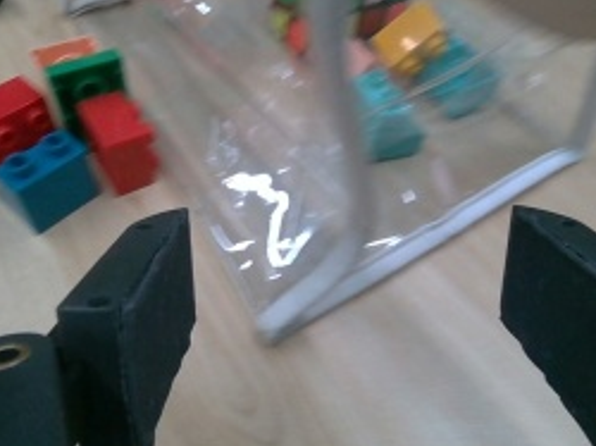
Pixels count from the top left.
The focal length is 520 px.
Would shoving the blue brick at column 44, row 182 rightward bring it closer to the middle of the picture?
yes
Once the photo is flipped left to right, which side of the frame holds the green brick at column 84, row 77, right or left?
right
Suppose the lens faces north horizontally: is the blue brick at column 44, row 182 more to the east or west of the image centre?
west
